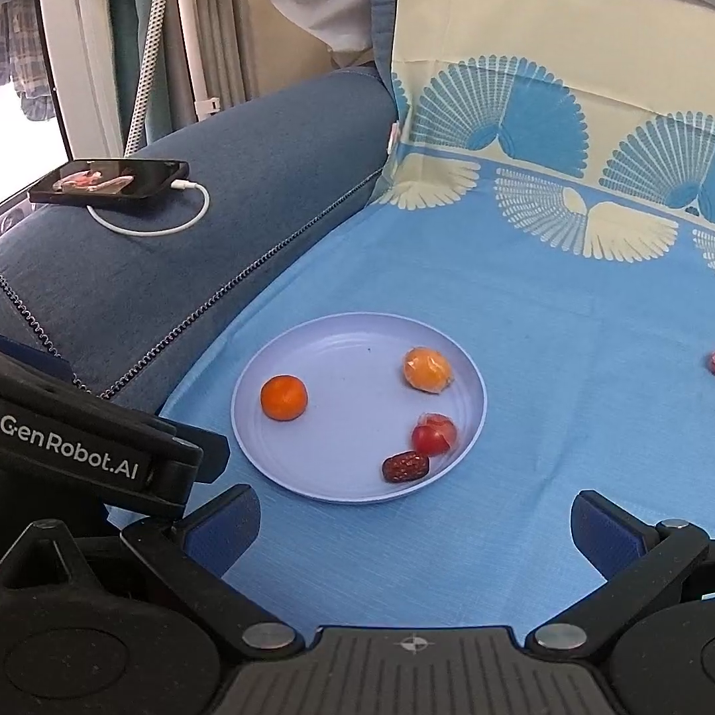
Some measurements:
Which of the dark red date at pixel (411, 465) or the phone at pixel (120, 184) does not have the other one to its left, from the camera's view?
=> The phone.
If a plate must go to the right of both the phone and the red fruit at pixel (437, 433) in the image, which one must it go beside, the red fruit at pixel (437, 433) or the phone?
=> The red fruit.
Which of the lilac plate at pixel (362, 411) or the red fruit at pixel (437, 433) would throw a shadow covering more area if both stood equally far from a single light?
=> The lilac plate.
